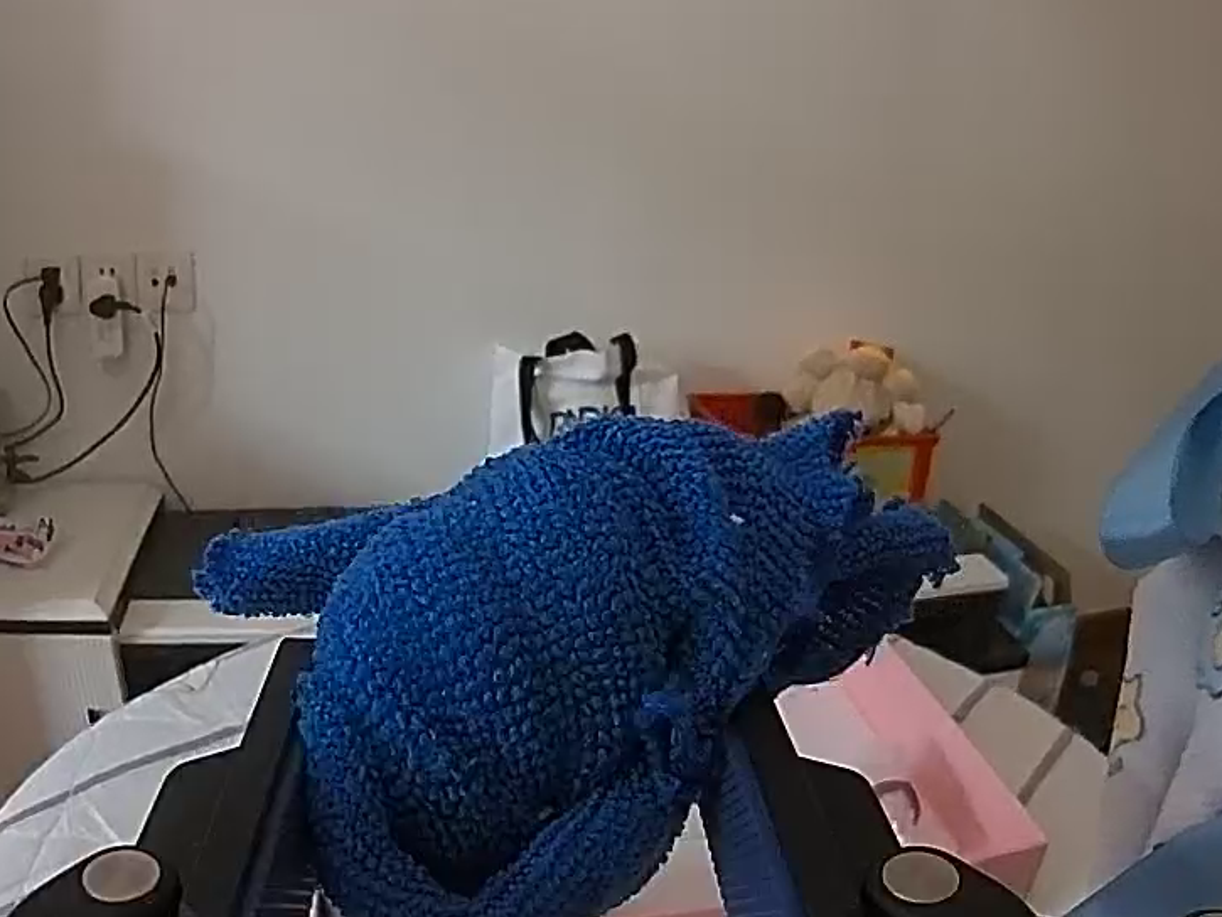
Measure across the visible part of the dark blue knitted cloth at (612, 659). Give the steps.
True size: about 4.4 cm
Edge pixels: (524, 446), (683, 829)
Size in the image = sqrt((683 - 524)^2 + (829 - 446)^2) = 415 px
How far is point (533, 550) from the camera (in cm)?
10.3
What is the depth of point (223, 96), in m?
1.411
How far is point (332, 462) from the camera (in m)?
1.590
